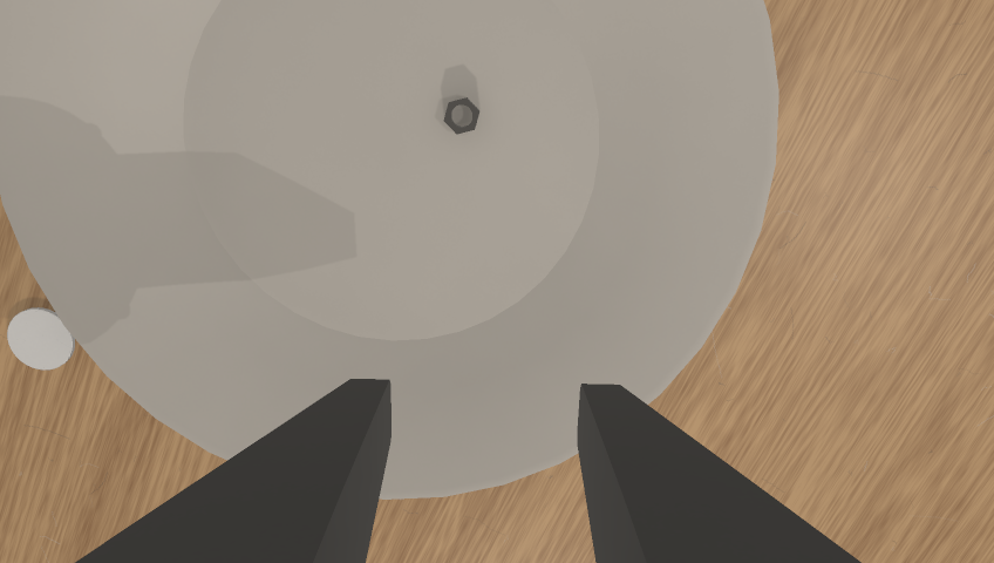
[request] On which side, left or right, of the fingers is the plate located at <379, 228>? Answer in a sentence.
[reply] With the gripper as reference, the plate located at <379, 228> sits to the left.
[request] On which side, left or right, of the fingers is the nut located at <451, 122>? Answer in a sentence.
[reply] With the gripper as reference, the nut located at <451, 122> sits to the left.
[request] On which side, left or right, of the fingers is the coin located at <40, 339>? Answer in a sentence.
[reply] With the gripper as reference, the coin located at <40, 339> sits to the left.
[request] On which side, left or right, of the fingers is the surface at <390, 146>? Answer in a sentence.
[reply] With the gripper as reference, the surface at <390, 146> sits to the left.
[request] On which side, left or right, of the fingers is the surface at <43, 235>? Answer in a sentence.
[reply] With the gripper as reference, the surface at <43, 235> sits to the left.
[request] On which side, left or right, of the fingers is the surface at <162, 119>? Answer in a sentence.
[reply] With the gripper as reference, the surface at <162, 119> sits to the left.
